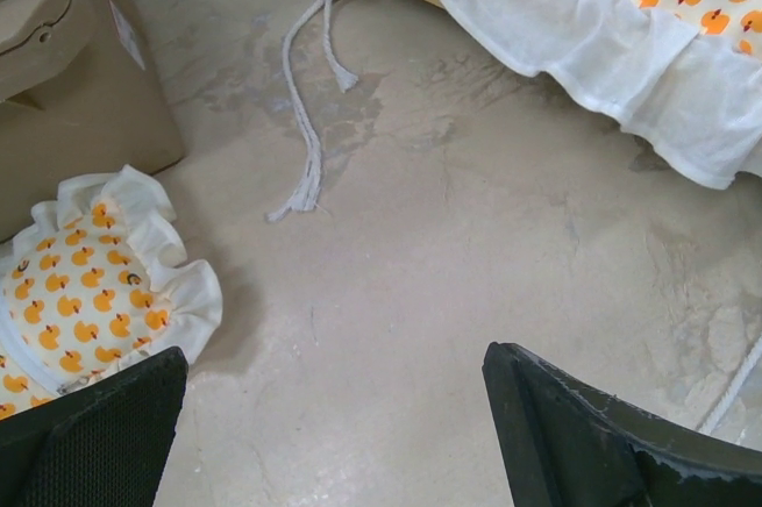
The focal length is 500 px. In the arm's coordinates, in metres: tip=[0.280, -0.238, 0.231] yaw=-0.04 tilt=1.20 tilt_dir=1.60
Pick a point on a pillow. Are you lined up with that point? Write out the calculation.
Pillow: at (86, 302)
Going straight down, the gripper lands at: (411, 409)
Error right in the image ≈ -0.217 m
Error up in the image ≈ 0.067 m
Image right, in the arm's axes = (cos(yaw), sin(yaw)) = (cos(-0.04), sin(-0.04)) = (0.999, -0.040)
Image up, in the arm's axes = (-sin(yaw), cos(yaw)) = (0.040, 0.999)
Move = error right × image right + error up × image up = -0.217 × (0.999, -0.040) + 0.067 × (0.040, 0.999) = (-0.214, 0.076) m
Goal = tip + move = (0.280, -0.238) + (-0.214, 0.076) = (0.066, -0.162) m
Length of the move = √((-0.214)² + 0.076²) = 0.227 m
Lined up (within 0.02 m)? 0.227 ≥ 0.02, so no
